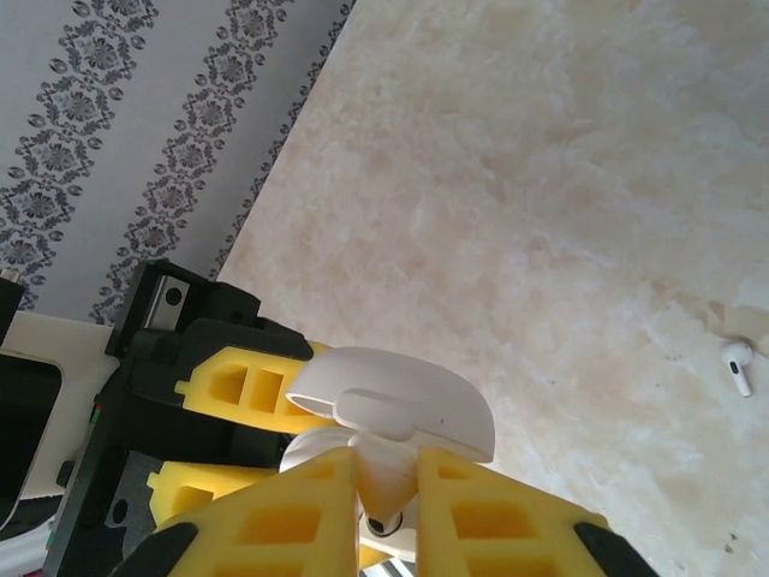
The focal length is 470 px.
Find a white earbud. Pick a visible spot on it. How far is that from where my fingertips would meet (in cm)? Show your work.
Where the fingertips would meet: at (388, 472), depth ≈ 9.3 cm
White earbud: at (735, 351), depth ≈ 29.7 cm
Ahead = object depth - fingertip depth = 29.7 - 9.3 = 20.4 cm
Right of the fingertips ≈ 22.2 cm
Down from the fingertips ≈ 0.2 cm
Total distance = sqrt(ahead^2 + right^2 + down^2) = sqrt(20.4^2 + 22.2^2 + 0.2^2) = 30.2 cm
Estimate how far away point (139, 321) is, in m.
0.151
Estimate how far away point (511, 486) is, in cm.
7.3
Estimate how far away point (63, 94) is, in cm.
48.5
